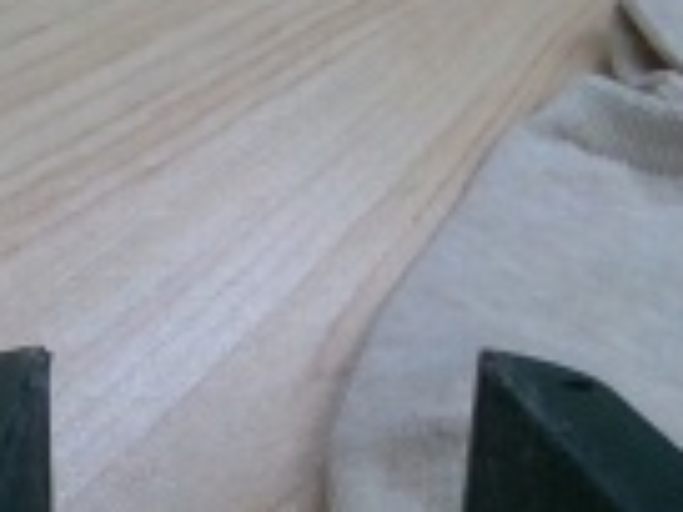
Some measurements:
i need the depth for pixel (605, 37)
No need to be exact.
23 cm

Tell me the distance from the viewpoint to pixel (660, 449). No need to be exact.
9 cm

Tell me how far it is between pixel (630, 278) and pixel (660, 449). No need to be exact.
10 cm

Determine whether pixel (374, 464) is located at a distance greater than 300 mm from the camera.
no

